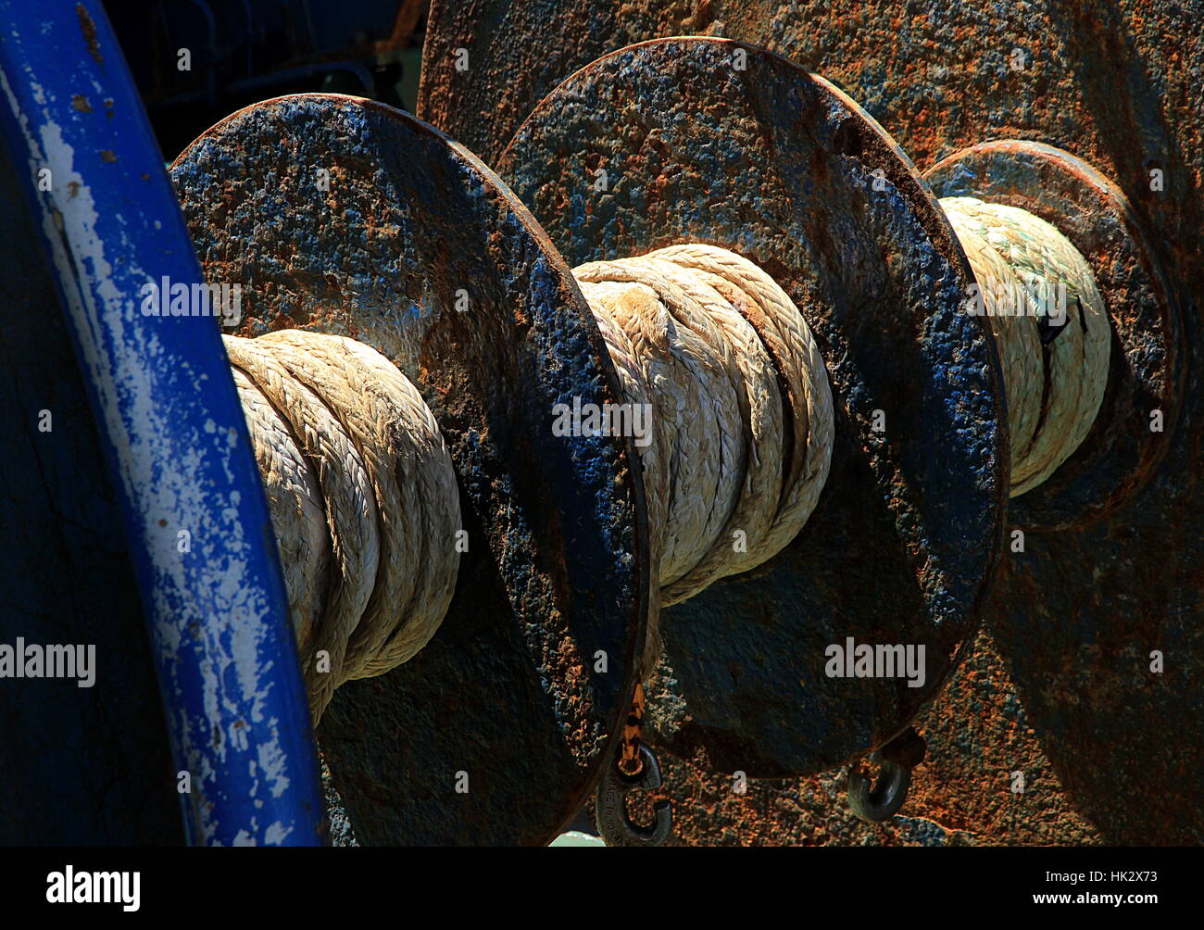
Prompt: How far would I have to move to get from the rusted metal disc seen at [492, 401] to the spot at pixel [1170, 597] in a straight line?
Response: That's roughly 2.6ft.

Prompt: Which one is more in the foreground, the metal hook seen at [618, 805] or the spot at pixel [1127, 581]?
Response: I'd say the metal hook seen at [618, 805].

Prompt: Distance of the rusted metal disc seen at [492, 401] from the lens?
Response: 5.6ft, roughly.

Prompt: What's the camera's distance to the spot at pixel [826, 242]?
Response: The depth is 6.2ft.

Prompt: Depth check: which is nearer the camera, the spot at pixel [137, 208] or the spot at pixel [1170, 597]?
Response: It's the spot at pixel [137, 208].

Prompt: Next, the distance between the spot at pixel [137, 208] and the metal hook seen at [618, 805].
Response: Roughly 2.6ft.

